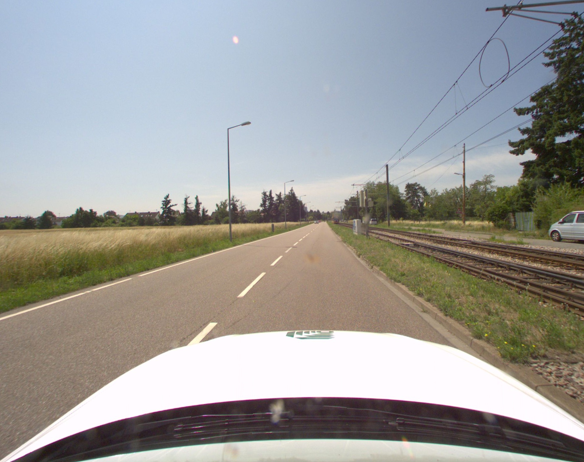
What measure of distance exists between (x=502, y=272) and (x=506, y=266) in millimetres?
914

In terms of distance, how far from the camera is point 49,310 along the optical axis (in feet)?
18.0

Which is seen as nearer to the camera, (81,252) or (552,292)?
(552,292)

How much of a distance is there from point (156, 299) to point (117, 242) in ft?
19.4

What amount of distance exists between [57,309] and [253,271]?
4.73 meters

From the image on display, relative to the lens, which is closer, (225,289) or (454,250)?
(225,289)

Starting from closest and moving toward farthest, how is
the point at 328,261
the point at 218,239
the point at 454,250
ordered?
the point at 328,261
the point at 454,250
the point at 218,239

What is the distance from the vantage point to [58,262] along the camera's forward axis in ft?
27.9

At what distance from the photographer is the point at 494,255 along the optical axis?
11634 millimetres

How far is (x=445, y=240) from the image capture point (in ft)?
68.5

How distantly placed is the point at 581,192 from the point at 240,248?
2631 cm

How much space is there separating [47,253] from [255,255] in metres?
7.43

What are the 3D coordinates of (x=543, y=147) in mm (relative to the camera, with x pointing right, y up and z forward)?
(26304, 8564, 28972)

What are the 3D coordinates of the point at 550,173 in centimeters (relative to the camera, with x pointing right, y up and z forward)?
(2627, 577, 2822)

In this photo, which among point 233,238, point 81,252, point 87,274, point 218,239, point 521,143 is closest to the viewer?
point 87,274

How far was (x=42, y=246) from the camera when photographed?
320 inches

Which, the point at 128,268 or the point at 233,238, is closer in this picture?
the point at 128,268

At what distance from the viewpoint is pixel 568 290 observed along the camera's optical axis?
20.0ft

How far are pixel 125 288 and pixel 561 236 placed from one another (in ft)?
77.1

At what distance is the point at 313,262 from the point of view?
36.2 feet

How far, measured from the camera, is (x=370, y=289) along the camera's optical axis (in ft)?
21.3

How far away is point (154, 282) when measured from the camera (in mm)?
7742

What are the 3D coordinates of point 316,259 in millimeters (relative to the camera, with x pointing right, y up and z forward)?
(1012, -1135, 11995)
